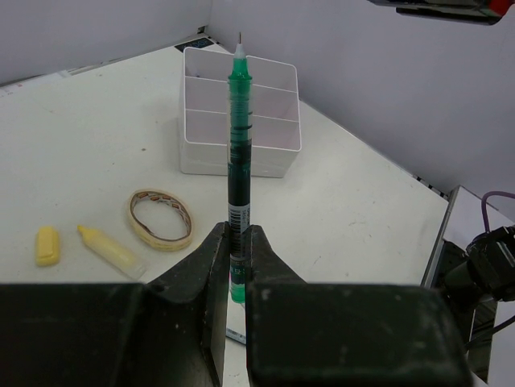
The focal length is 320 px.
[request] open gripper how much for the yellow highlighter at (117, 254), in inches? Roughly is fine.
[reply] 1 inch
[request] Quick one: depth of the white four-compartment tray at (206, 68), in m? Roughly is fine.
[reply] 0.52 metres
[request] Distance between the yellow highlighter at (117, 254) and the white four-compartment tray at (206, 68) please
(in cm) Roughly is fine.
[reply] 32 centimetres
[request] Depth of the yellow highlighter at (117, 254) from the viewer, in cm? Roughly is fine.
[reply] 39 centimetres
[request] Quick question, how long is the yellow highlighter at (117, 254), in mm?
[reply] 102 millimetres
